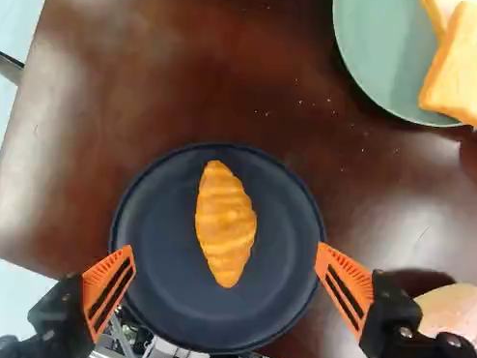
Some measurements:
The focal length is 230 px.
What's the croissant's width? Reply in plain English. 0.066 m, roughly.
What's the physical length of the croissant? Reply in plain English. Estimated 0.135 m.
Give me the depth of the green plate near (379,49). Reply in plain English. 0.259 m or so.
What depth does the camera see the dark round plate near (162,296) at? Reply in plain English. Approximately 0.291 m.
